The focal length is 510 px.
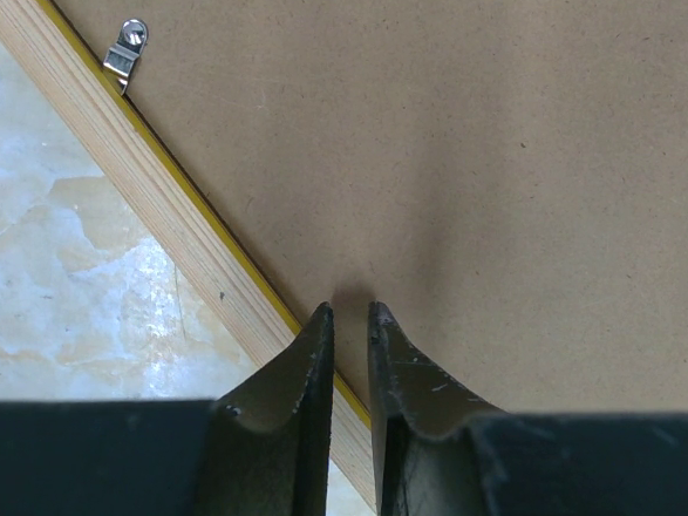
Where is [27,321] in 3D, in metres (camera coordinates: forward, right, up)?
(0.168, -0.105, -0.021)

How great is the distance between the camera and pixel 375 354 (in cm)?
10.7

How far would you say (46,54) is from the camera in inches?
5.70

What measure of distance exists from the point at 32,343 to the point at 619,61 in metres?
0.203

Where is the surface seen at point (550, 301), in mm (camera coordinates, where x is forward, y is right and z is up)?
(156, 64, -14)

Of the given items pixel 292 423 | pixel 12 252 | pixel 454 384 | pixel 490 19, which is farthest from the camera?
pixel 12 252

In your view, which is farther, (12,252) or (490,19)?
(12,252)

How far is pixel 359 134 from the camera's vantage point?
0.488 ft

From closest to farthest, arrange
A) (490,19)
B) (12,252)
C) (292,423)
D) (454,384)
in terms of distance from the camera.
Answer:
(292,423)
(454,384)
(490,19)
(12,252)

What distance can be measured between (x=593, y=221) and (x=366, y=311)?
74mm

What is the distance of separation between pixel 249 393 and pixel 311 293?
7.6 cm

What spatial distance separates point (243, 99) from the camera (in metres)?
0.148

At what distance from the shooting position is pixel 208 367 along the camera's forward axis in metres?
0.169

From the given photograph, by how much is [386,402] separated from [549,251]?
0.302 ft

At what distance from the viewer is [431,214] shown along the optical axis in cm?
15.2

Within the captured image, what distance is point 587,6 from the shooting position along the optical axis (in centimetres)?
13.8

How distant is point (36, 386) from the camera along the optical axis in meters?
0.172

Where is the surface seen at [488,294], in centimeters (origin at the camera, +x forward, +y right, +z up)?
(15.6, 4.5, -1.1)

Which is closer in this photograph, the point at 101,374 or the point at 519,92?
the point at 519,92

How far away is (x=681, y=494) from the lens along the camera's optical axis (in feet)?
0.099

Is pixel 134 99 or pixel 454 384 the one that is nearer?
pixel 454 384

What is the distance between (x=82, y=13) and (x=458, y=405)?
0.148 metres

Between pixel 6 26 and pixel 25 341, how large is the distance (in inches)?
3.87
